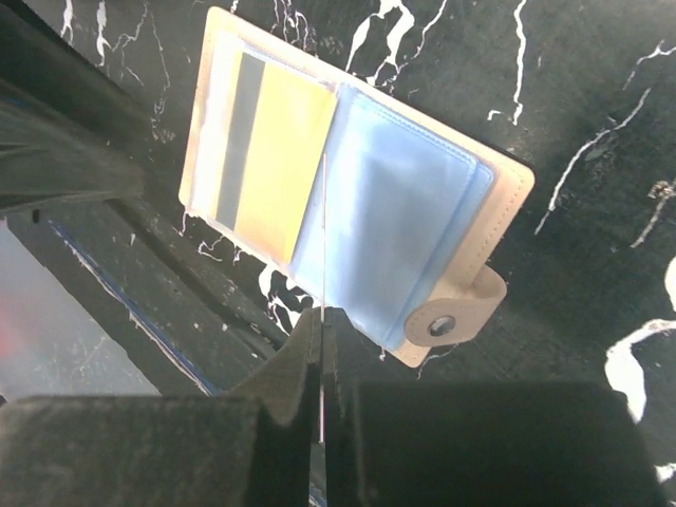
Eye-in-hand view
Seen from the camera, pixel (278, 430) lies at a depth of 4.3 centimetres.
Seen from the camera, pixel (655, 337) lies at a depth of 15.3 centimetres.
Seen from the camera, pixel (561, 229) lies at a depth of 15.8 centimetres.
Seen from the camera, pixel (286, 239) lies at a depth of 22.0 centimetres.
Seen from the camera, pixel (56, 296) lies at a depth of 42.0 centimetres.
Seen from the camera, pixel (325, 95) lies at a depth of 18.5 centimetres.
